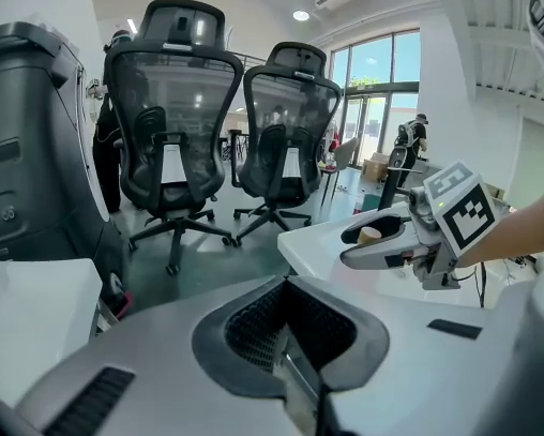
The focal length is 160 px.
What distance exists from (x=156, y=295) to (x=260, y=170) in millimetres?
818

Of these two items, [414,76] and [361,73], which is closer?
[414,76]

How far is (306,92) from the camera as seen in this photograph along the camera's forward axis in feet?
2.043

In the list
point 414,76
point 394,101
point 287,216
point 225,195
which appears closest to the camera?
point 287,216

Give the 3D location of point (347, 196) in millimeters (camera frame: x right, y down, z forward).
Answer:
(1097, -297, 2178)

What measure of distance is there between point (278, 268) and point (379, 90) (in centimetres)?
516.5

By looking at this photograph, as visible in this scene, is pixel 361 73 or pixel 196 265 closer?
pixel 196 265

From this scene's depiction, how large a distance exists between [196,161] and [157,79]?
0.372m

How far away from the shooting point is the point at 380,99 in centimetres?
313.3

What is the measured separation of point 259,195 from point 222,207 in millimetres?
796

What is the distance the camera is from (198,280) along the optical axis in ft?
2.647

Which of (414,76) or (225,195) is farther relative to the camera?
(414,76)

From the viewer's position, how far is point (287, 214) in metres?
1.289

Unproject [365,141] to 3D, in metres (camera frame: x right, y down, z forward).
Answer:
(2.747, -2.202, 3.937)

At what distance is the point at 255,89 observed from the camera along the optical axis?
1.923 ft

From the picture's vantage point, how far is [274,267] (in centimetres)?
95.3

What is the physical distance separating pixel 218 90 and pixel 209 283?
88.4 centimetres

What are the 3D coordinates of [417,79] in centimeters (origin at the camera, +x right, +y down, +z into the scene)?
(343.5, -322.2, 209.4)

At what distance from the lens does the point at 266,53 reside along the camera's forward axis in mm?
3828

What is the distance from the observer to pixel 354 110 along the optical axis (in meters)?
3.897

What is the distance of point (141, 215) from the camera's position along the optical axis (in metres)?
1.214

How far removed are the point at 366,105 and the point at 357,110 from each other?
36.1 centimetres

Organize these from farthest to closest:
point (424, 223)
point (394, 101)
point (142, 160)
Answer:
point (394, 101) → point (142, 160) → point (424, 223)
